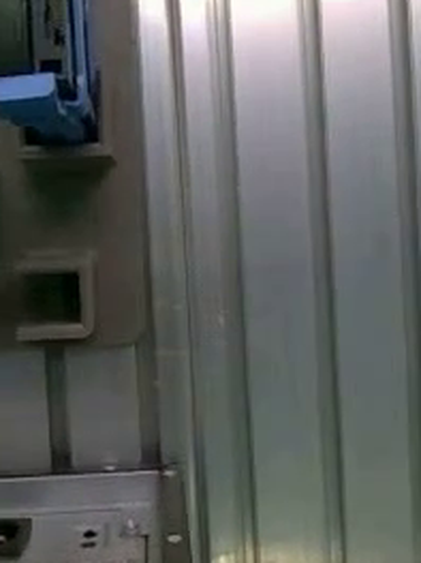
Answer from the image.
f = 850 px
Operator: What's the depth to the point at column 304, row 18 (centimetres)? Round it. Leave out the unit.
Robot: 37
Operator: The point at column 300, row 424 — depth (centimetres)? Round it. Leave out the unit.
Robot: 38
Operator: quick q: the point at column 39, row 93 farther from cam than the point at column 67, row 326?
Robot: No
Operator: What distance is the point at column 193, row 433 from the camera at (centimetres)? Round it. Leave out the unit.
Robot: 38
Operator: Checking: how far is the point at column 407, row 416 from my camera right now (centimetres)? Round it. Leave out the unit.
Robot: 38
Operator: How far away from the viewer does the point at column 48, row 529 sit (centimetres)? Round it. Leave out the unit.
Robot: 34
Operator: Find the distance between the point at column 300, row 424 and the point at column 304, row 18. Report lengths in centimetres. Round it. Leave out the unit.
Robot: 18
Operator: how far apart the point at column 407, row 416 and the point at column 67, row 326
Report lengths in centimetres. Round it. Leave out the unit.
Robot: 16
